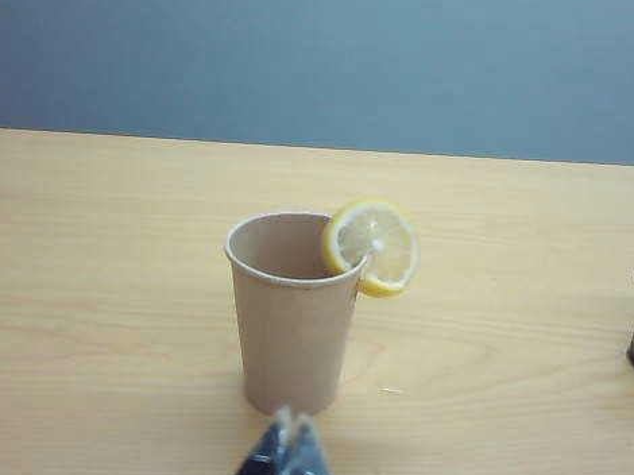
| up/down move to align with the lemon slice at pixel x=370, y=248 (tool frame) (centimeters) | 9 down |
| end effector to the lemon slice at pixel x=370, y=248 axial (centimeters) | 20 |
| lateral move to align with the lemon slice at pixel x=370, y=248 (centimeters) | 2 to the right |
